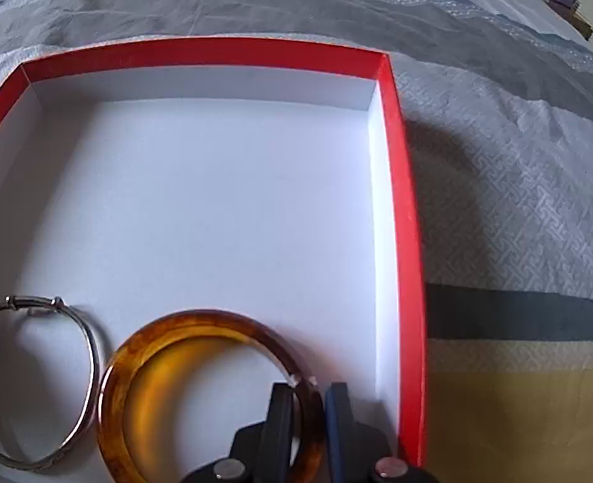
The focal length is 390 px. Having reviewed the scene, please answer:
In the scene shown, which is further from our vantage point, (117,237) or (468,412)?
(117,237)

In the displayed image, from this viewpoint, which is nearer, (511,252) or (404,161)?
(404,161)

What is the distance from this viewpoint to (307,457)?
0.103 metres

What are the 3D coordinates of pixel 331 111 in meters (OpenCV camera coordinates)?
(0.018, -0.069, 0.195)

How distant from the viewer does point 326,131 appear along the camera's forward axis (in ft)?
0.623

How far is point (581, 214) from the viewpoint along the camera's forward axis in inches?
7.19

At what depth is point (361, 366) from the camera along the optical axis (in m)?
0.128

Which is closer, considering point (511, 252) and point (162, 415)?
point (162, 415)

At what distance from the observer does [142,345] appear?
0.117 m

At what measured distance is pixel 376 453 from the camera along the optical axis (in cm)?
8.0

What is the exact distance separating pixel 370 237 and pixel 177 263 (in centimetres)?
7.9

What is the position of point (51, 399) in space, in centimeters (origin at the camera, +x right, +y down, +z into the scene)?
(-8.9, 5.3, 11.0)

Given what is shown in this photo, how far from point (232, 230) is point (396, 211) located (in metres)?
0.066

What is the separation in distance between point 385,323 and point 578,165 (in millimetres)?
205

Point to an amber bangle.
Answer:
(126, 372)

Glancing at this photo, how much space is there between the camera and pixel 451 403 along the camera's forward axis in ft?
0.397

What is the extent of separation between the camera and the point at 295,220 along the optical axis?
16.1 centimetres

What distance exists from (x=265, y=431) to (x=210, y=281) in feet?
0.225
